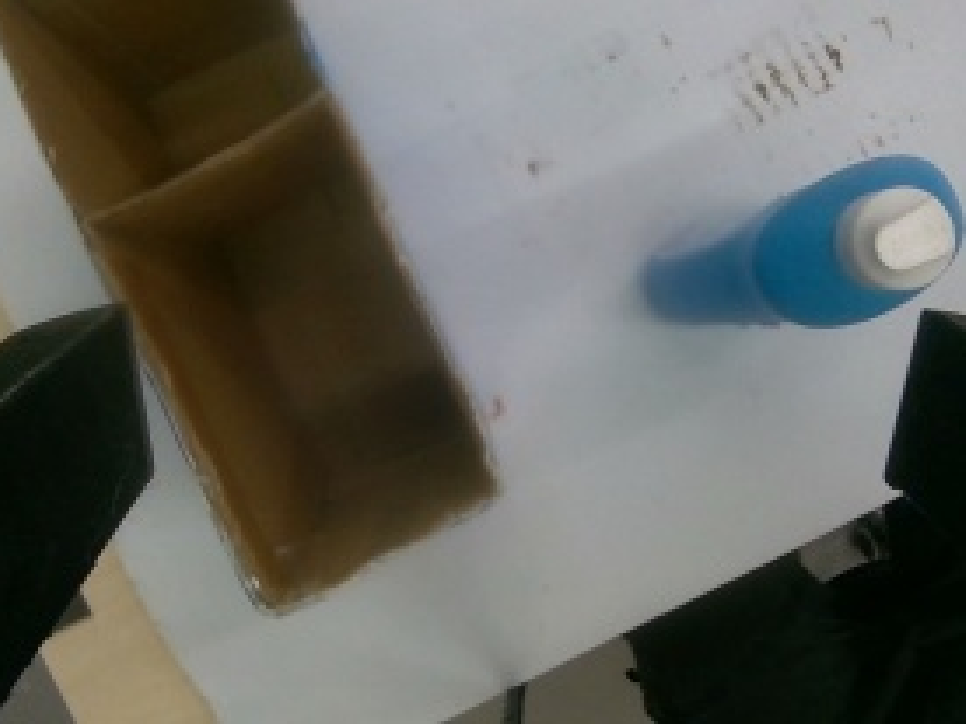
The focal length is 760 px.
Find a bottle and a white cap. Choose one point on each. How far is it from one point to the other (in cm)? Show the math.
Bottle: pixel (841, 253), depth ≈ 24.6 cm
White cap: pixel (897, 225), depth ≈ 23.0 cm
Offset in the image plane ≈ 1.1 cm
Depth offset = 24.6 − 23.0 = 1.6 cm
Distance = √(offset in the image plane² + depth offset²) = √(1.1² + 1.6²) = 1.9 cm
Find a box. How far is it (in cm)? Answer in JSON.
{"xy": [187, 117], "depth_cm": 41.9}
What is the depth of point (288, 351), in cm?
42.0
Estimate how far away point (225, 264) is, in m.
0.41
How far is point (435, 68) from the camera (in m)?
0.42
